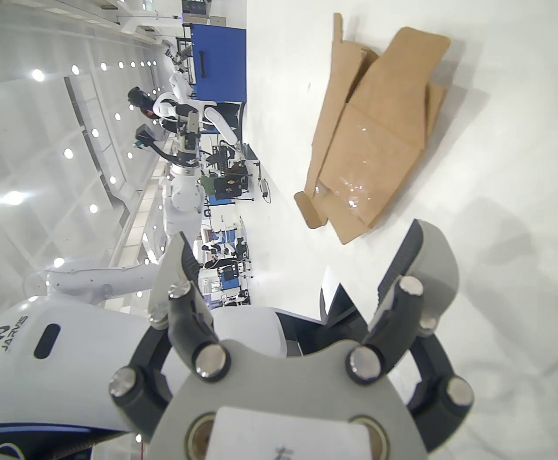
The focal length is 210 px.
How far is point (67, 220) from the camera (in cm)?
409.9
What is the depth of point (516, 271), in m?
0.11
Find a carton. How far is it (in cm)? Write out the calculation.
Location: (375, 130)
Edge pixels: (349, 241), (393, 37)
Span in the image = √((393 − 349)² + (241 − 37)²) = 209 px
True span ≈ 16.1 cm
Distance = focal length × true span / span in the image = 210 × 16.1 / 209 = 16.2 cm
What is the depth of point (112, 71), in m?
5.15
